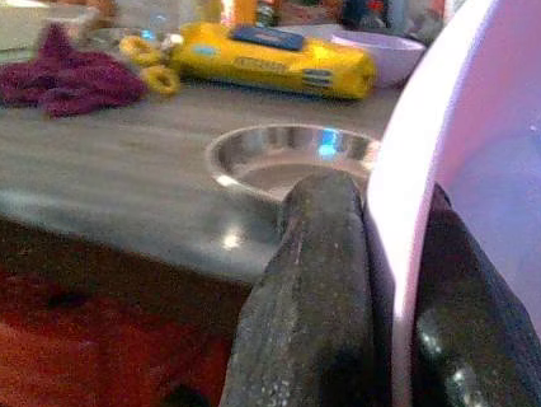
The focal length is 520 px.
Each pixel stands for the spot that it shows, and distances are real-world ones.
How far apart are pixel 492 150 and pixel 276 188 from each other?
0.801 feet

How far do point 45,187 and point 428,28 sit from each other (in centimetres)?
65.5

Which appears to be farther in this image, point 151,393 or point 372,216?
point 151,393

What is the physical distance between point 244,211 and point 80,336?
1.177 feet

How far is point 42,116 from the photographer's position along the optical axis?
478mm

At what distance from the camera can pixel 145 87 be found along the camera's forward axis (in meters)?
0.549

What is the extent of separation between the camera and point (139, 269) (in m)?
0.328

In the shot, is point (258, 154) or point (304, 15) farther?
point (304, 15)

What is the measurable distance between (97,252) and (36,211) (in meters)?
0.046

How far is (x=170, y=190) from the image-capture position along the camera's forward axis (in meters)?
0.358

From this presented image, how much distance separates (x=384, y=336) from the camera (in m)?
0.062

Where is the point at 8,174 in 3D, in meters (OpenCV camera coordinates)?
(-0.175, -0.020, 0.360)

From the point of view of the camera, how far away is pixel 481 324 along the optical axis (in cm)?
5.7

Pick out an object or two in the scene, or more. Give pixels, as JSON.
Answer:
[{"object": "red stool", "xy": [38, 345]}]

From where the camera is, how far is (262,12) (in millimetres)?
783

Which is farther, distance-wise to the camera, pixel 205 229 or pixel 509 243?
pixel 205 229

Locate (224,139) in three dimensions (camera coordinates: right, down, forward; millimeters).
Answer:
(-33, -46, 371)

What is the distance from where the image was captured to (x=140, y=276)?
0.331 metres
